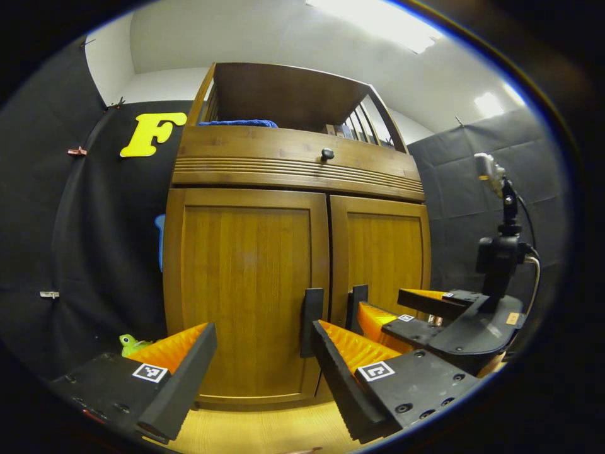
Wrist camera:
From where this photo was taken, how far away is the shoe cabinet at column 293, row 277? A rough figure will do.
13 inches.
Work out how far the small green toy at column 132, row 344 is from the shoe cabinet at column 293, row 277. A rough figure will do.
17 inches.
Tell me the distance from the viewpoint to pixel column 207, row 117. A rough figure will do.
19 inches.
